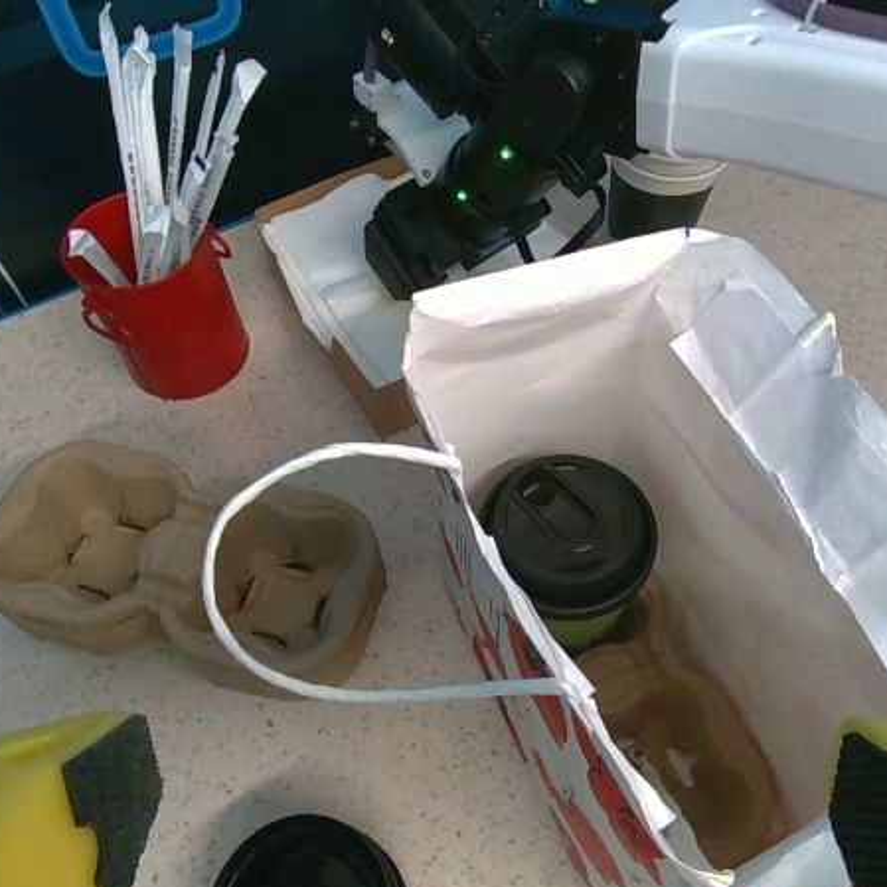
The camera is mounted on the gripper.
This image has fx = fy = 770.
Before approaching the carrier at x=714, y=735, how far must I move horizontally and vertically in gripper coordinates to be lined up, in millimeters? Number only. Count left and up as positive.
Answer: (-120, -234)
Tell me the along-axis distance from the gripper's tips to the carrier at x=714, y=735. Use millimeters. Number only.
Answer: 232
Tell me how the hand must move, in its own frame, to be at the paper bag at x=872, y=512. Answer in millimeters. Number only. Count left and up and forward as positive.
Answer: (-126, -53, 152)
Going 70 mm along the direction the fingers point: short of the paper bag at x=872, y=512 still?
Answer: Yes.
